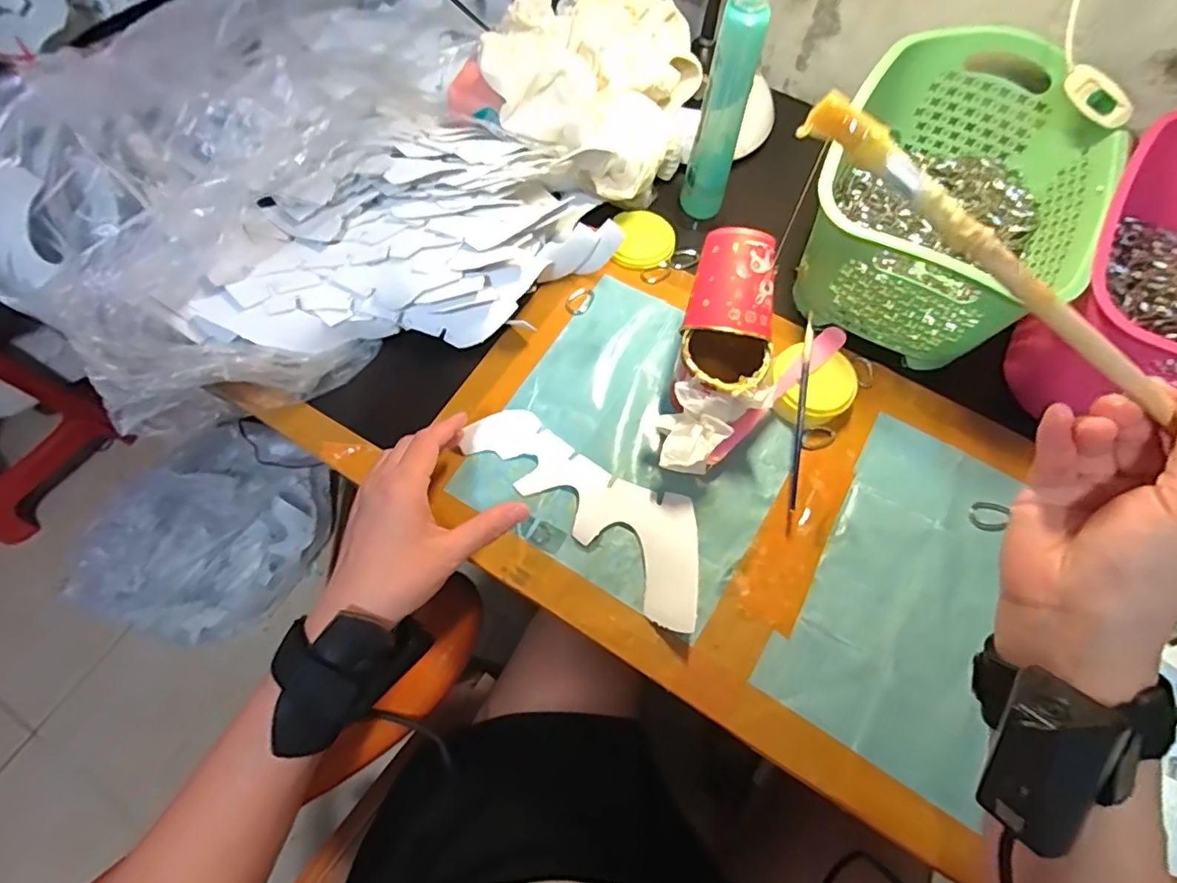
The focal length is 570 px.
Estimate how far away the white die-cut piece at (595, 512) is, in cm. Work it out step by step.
Endpoints: (466, 427), (694, 630)
Actual size: about 23.3 cm
Size in pixels = sqrt((694 - 466)^2 + (630 - 427)^2) = 305 px
Distance from the camera = focal length * actual size / size in pixels = 570 * 23.3 / 305 = 43.5 cm
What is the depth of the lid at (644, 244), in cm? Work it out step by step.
Endpoints: (617, 249), (675, 249)
Actual size: about 5.5 cm
Size in pixels = 675 - 617 = 58 px
Distance from the camera = focal length * actual size / size in pixels = 570 * 5.5 / 58 = 54.1 cm
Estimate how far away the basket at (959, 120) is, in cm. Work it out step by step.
Endpoints: (1016, 28), (909, 369)
Actual size: about 29.8 cm
Size in pixels = sqrt((1016 - 909)^2 + (369 - 28)^2) = 357 px
Distance from the camera = focal length * actual size / size in pixels = 570 * 29.8 / 357 = 47.6 cm
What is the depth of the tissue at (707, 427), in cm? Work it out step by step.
Endpoints: (713, 391), (672, 471)
Actual size: about 6.8 cm
Size in pixels = sqrt((713 - 672)^2 + (471 - 391)^2) = 90 px
Distance from the camera = focal length * actual size / size in pixels = 570 * 6.8 / 90 = 43.1 cm
